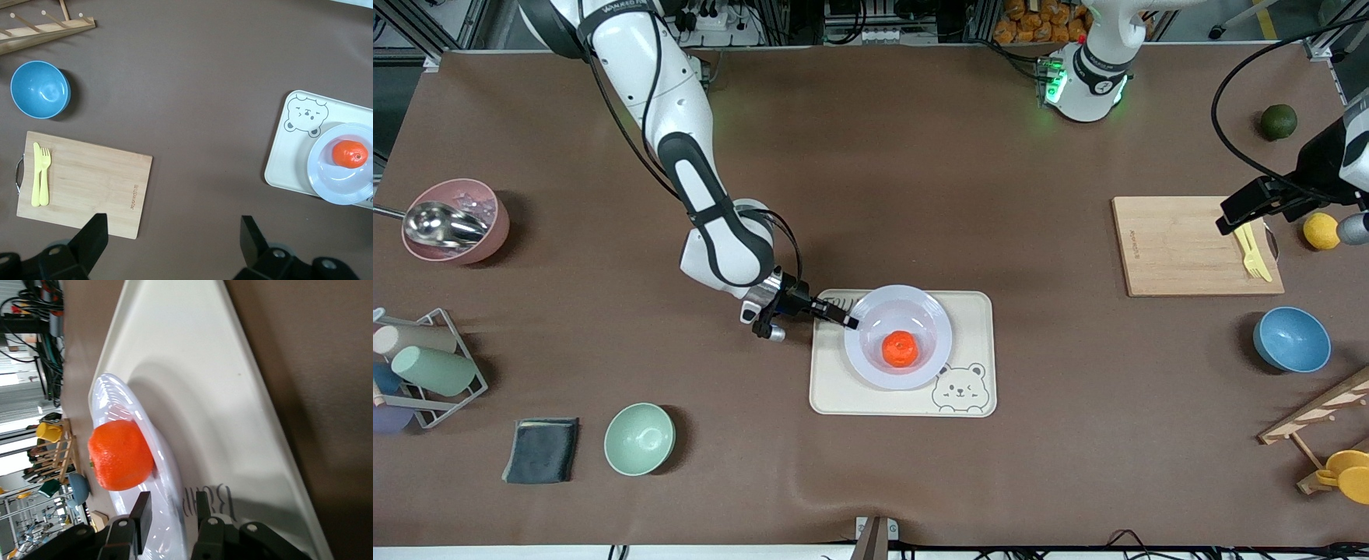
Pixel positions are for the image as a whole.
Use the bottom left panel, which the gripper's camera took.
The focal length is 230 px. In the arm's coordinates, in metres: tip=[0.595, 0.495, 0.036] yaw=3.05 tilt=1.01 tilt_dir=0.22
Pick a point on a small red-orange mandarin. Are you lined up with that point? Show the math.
Small red-orange mandarin: at (120, 455)
Spot straight below the gripper: (173, 503)
Gap right in the picture ≈ -0.070 m
Gap up in the picture ≈ 0.011 m
Picture right, in the arm's axes = (cos(yaw), sin(yaw)) = (cos(3.05), sin(3.05)) = (-0.996, 0.091)
Picture up, in the arm's axes = (-sin(yaw), cos(yaw)) = (-0.091, -0.996)
Move = gap right × picture right + gap up × picture up = -0.070 × (-0.996, 0.091) + 0.011 × (-0.091, -0.996) = (0.069, -0.017) m
Target = tip + move = (0.595, 0.495) + (0.069, -0.017) = (0.664, 0.478) m
Distance to move = √(0.069² + (-0.017)²) = 0.071 m
Lined up (within 0.02 m)? 0.071 ≥ 0.02, so no
